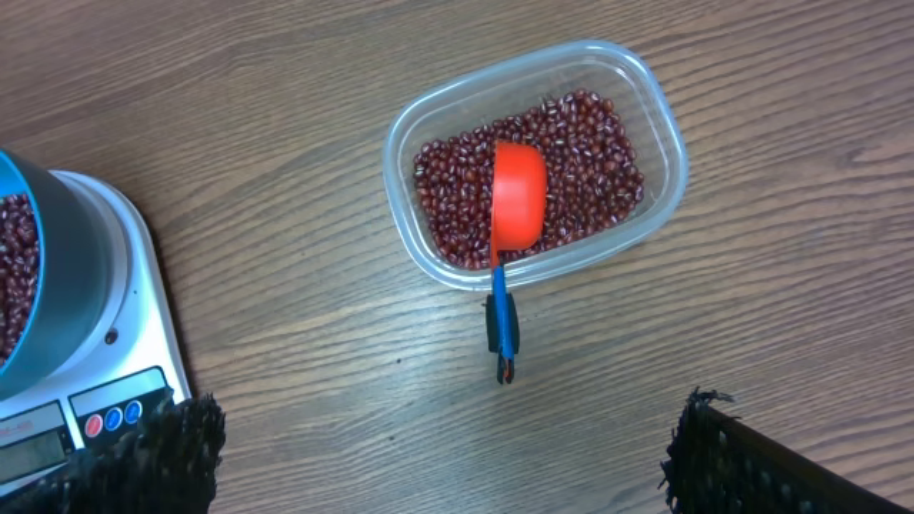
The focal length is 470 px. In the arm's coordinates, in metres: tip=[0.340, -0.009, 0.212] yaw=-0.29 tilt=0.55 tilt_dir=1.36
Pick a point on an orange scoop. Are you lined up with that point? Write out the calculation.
Orange scoop: pixel (519, 180)
Going straight down, the gripper lands at: (471, 344)
Gap right in the picture ≈ 0.027 m
Gap up in the picture ≈ 0.092 m
Picture right, in the arm's axes = (cos(yaw), sin(yaw)) = (cos(-0.29), sin(-0.29)) = (0.958, -0.286)
Picture up, in the arm's axes = (-sin(yaw), cos(yaw)) = (0.286, 0.958)
Move = gap right × picture right + gap up × picture up = 0.027 × (0.958, -0.286) + 0.092 × (0.286, 0.958) = (0.052, 0.080) m
Target = tip + move = (0.340, -0.009) + (0.052, 0.080) = (0.392, 0.071) m
Length of the move = √(0.052² + 0.080²) = 0.095 m
Lined up (within 0.02 m)? 0.095 ≥ 0.02, so no
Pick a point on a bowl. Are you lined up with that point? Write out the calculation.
Bowl: pixel (493, 93)
Going straight down, the gripper lands at: (471, 344)
Gap right in the picture ≈ 0.014 m
Gap up in the picture ≈ 0.148 m
Picture right, in the arm's axes = (cos(yaw), sin(yaw)) = (cos(-0.29), sin(-0.29)) = (0.958, -0.286)
Picture up, in the arm's axes = (-sin(yaw), cos(yaw)) = (0.286, 0.958)
Move = gap right × picture right + gap up × picture up = 0.014 × (0.958, -0.286) + 0.148 × (0.286, 0.958) = (0.056, 0.138) m
Target = tip + move = (0.340, -0.009) + (0.056, 0.138) = (0.396, 0.129) m
Length of the move = √(0.056² + 0.138²) = 0.149 m
Lined up (within 0.02 m)? 0.149 ≥ 0.02, so no
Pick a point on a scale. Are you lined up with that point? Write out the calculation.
Scale: pixel (87, 404)
Going straight down, the gripper lands at: (471, 344)
Gap right in the picture ≈ -0.256 m
Gap up in the picture ≈ -0.041 m
Picture right, in the arm's axes = (cos(yaw), sin(yaw)) = (cos(-0.29), sin(-0.29)) = (0.958, -0.286)
Picture up, in the arm's axes = (-sin(yaw), cos(yaw)) = (0.286, 0.958)
Move = gap right × picture right + gap up × picture up = -0.256 × (0.958, -0.286) + (-0.041) × (0.286, 0.958) = (-0.257, 0.034) m
Target = tip + move = (0.340, -0.009) + (-0.257, 0.034) = (0.083, 0.025) m
Length of the move = √((-0.257)² + 0.034²) = 0.259 m
Lined up (within 0.02 m)? 0.259 ≥ 0.02, so no
